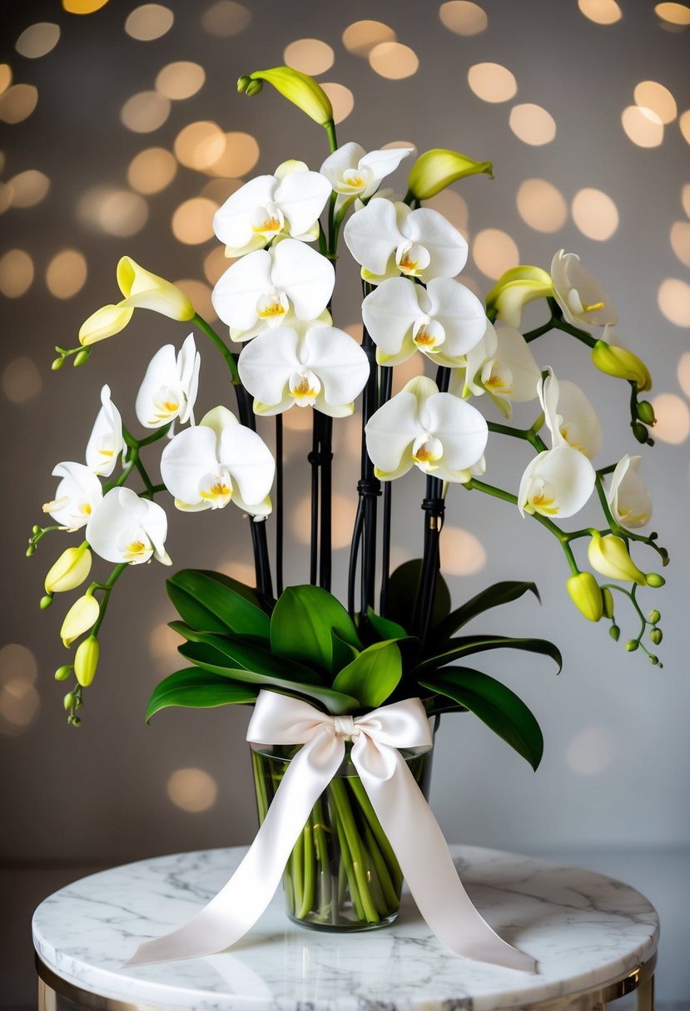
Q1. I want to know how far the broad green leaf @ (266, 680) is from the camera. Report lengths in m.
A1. I'd estimate 1.134 metres.

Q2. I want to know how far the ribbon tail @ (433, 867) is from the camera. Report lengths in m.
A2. I'd estimate 1.136 metres.

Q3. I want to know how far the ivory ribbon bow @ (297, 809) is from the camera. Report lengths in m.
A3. I'd estimate 1.127 metres.

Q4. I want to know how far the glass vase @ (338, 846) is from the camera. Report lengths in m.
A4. I'd estimate 1.155 metres.

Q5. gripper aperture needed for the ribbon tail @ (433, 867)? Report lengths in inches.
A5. Maybe 1.4 inches.

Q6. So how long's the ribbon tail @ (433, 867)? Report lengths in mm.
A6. Around 179 millimetres long.

